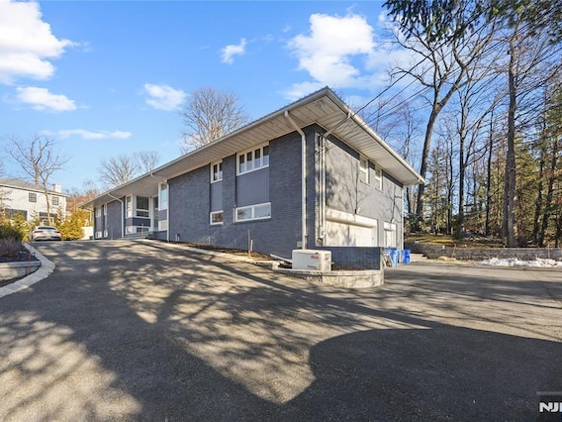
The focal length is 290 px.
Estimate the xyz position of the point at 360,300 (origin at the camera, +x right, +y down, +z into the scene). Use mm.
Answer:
(1789, 2006, 6598)

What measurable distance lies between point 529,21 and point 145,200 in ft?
77.1

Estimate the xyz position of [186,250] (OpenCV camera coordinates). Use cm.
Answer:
(-402, 166, 1257)

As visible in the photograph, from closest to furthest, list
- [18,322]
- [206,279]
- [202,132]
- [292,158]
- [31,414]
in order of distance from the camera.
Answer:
1. [31,414]
2. [18,322]
3. [206,279]
4. [292,158]
5. [202,132]

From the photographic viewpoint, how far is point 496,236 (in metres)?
26.1

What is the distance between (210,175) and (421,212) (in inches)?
800

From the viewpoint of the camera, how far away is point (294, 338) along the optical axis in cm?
412

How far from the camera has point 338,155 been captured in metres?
11.8

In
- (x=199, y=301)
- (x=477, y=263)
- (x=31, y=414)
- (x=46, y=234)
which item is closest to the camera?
(x=31, y=414)

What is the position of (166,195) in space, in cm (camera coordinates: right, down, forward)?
(-708, -96, 1833)

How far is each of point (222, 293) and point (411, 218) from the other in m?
23.9

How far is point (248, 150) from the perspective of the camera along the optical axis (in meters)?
12.6

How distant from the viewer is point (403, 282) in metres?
9.22

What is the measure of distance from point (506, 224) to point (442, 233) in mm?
10051

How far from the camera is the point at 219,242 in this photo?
13732 mm

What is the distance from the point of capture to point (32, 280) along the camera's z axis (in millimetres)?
6378

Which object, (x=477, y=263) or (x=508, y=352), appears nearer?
(x=508, y=352)

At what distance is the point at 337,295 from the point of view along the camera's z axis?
22.7 feet

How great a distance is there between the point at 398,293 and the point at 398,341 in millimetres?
3648

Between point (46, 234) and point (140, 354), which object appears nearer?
point (140, 354)

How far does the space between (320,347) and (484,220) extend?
34.3 meters

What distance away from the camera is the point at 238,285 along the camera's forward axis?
6.97 meters
